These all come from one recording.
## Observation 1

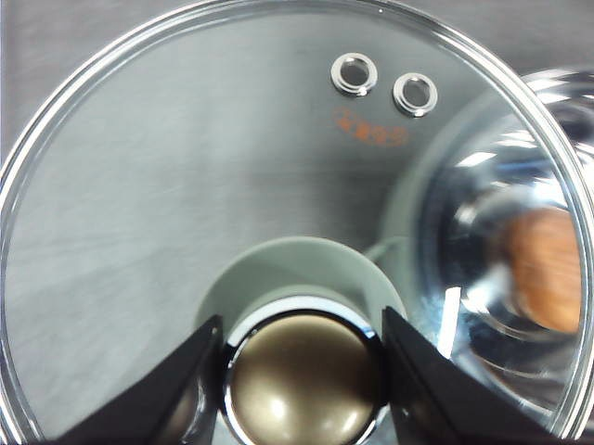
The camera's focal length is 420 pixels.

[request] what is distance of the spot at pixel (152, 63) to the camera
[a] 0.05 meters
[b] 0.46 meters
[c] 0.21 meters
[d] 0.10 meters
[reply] [b] 0.46 meters
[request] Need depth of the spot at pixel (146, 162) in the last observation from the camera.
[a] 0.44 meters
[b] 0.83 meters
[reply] [a] 0.44 meters
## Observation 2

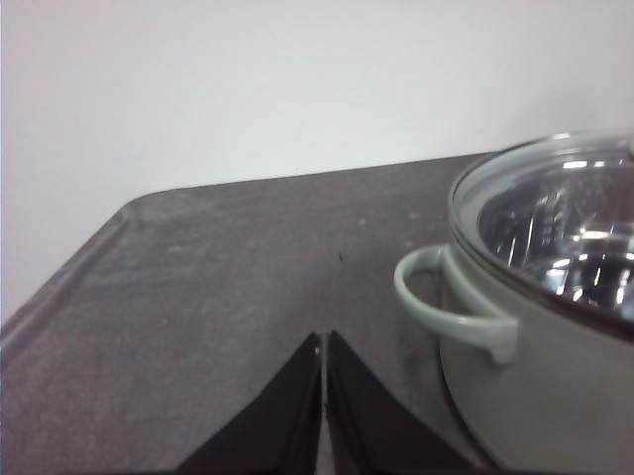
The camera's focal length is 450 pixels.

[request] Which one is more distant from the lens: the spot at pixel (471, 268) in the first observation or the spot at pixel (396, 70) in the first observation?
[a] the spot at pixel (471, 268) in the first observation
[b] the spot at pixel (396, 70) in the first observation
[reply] [b] the spot at pixel (396, 70) in the first observation
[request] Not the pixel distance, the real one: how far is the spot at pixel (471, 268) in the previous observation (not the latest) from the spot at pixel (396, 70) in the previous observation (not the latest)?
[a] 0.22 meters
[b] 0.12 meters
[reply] [a] 0.22 meters
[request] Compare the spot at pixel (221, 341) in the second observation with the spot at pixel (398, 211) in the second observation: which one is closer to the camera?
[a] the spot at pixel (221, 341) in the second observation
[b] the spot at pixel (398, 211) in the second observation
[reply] [a] the spot at pixel (221, 341) in the second observation
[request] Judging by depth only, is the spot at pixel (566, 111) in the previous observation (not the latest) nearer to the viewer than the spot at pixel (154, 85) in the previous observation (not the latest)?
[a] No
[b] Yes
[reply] [b] Yes
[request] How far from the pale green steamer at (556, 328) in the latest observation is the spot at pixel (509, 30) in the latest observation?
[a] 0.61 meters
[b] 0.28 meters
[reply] [a] 0.61 meters
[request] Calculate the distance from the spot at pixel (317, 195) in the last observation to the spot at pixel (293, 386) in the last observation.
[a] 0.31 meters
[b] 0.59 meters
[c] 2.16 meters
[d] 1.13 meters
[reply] [b] 0.59 meters
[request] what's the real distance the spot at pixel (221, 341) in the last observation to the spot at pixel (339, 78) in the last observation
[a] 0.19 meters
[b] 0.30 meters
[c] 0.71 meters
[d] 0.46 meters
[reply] [d] 0.46 meters
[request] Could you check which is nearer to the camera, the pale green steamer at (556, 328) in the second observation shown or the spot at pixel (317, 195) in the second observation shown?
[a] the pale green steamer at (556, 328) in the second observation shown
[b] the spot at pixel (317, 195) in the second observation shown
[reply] [a] the pale green steamer at (556, 328) in the second observation shown
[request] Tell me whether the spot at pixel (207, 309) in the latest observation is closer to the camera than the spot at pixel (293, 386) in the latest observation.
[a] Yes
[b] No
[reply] [b] No
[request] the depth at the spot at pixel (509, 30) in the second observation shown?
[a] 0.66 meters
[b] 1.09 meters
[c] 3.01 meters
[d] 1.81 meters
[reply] [a] 0.66 meters
